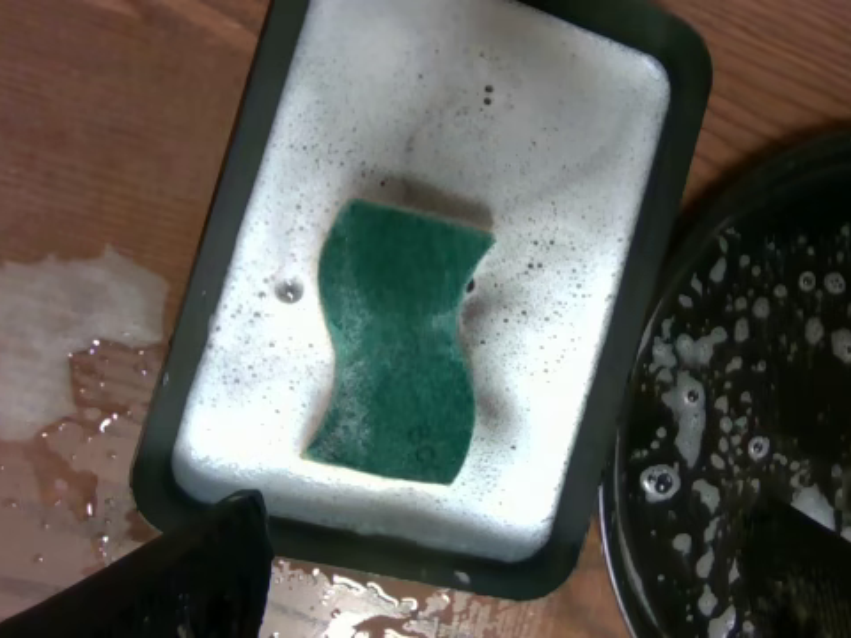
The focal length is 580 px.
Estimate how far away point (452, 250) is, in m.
0.258
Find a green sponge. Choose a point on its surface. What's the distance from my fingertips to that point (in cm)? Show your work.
Where the fingertips would meet: at (498, 524), depth ≈ 9.5 cm
Green sponge: at (401, 257), depth ≈ 25.4 cm
Ahead = object depth - fingertip depth = 25.4 - 9.5 = 15.9 cm
Right of the fingertips ≈ -4.4 cm
Down from the fingertips ≈ -6.1 cm
Straight-line distance = √(ahead² + right² + down²) = √(15.9² + (-4.4)² + (-6.1)²) = 17.6 cm
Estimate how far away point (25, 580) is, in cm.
24.7
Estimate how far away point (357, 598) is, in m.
0.278
